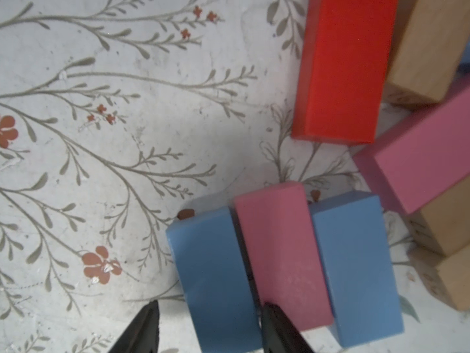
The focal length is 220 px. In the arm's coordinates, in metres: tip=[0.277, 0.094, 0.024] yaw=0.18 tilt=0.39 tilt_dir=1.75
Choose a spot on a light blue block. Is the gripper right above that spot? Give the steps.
Light blue block: at (211, 281)
Going straight down, the gripper lands at: (214, 313)
Offset right in the picture ≈ -0.001 m
Offset up in the picture ≈ 0.014 m
Picture right, in the arm's axes = (cos(yaw), sin(yaw)) = (cos(0.18), sin(0.18)) = (0.984, 0.179)
Picture up, in the arm's axes = (-sin(yaw), cos(yaw)) = (-0.179, 0.984)
Move = offset right × picture right + offset up × picture up = -0.001 × (0.984, 0.179) + 0.014 × (-0.179, 0.984) = (-0.003, 0.014) m
Goal = tip + move = (0.277, 0.094) + (-0.003, 0.014) = (0.274, 0.108) m
Length of the move = √((-0.003)² + 0.014²) = 0.014 m
Lined up (within 0.02 m)? 0.014 < 0.02, so yes
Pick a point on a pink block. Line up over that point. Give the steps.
Pink block: at (279, 254)
Going straight down, the gripper lands at: (214, 313)
Offset right in the picture ≈ 0.027 m
Offset up in the picture ≈ 0.027 m
Picture right, in the arm's axes = (cos(yaw), sin(yaw)) = (cos(0.18), sin(0.18)) = (0.984, 0.179)
Picture up, in the arm's axes = (-sin(yaw), cos(yaw)) = (-0.179, 0.984)
Move = offset right × picture right + offset up × picture up = 0.027 × (0.984, 0.179) + 0.027 × (-0.179, 0.984) = (0.022, 0.031) m
Goal = tip + move = (0.277, 0.094) + (0.022, 0.031) = (0.299, 0.125) m
Length of the move = √(0.022² + 0.031²) = 0.038 m
Lined up to begin with (within 0.02 m)? 0.038 ≥ 0.02, so no
